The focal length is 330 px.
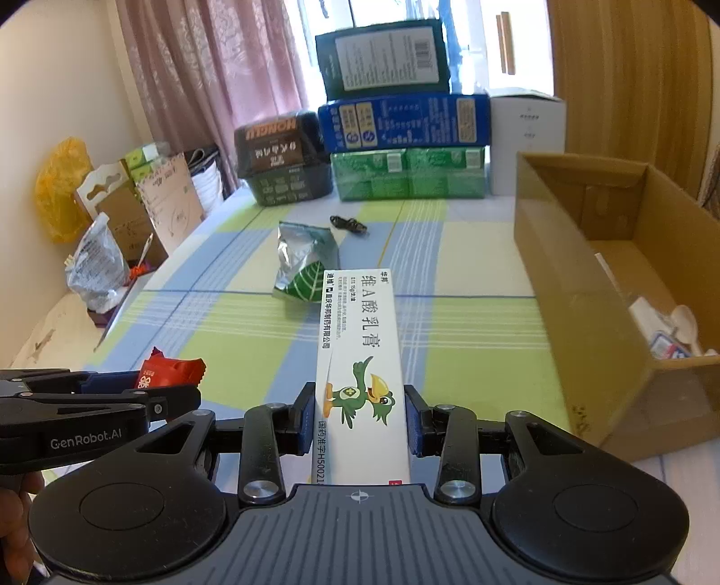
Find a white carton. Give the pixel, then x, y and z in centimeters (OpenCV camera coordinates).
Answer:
(527,144), at (27.5, -27.8, 45.7)

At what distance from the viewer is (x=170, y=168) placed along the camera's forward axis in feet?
3.761

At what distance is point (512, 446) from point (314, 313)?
0.331m

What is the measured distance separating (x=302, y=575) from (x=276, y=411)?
0.208ft

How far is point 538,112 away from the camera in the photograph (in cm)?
41.4

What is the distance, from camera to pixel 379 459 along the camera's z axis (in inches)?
4.35

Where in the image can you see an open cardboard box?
(572, 270)

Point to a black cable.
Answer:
[349,224]

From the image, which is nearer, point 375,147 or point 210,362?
point 210,362

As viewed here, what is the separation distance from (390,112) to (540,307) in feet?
1.219

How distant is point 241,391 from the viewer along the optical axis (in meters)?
0.320

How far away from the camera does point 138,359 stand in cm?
38.0

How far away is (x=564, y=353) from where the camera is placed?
0.825 ft

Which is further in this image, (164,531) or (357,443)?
(357,443)

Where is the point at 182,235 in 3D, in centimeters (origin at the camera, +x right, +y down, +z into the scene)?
(-74.4, -32.5, 125.2)

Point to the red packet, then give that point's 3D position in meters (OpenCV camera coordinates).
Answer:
(169, 371), at (-0.122, 0.037, 0.188)

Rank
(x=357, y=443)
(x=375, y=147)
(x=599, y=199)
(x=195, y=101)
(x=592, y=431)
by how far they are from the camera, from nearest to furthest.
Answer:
(x=357, y=443)
(x=592, y=431)
(x=599, y=199)
(x=375, y=147)
(x=195, y=101)

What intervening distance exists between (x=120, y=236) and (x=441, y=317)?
4.211 ft

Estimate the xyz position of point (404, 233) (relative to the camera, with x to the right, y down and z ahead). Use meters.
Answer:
(0.065, -0.118, 0.487)

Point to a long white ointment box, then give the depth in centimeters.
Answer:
[360, 356], 13.9 centimeters

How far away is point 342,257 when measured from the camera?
0.466m

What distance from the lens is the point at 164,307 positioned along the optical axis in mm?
458
